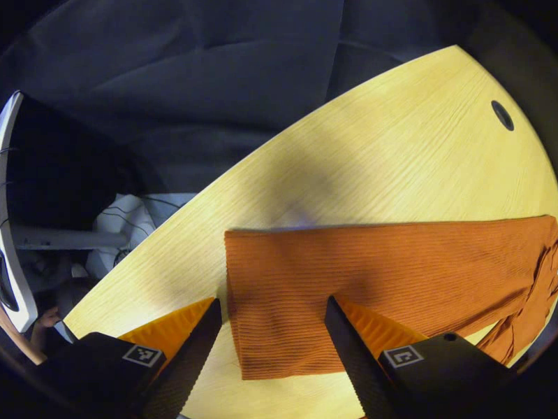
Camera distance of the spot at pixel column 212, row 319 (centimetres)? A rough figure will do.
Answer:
12cm.
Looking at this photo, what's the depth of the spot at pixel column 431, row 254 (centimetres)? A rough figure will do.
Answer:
15cm.
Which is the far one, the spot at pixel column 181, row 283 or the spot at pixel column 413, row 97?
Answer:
The spot at pixel column 413, row 97.
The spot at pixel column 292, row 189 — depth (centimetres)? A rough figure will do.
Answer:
16cm.
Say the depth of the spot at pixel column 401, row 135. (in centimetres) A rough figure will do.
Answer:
17cm.
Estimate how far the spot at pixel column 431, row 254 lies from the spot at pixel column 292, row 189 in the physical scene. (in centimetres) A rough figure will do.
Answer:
13cm.
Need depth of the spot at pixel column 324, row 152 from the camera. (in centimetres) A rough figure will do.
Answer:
16cm.
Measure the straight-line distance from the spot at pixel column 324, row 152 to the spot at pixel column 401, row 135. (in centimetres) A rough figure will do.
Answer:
8cm.
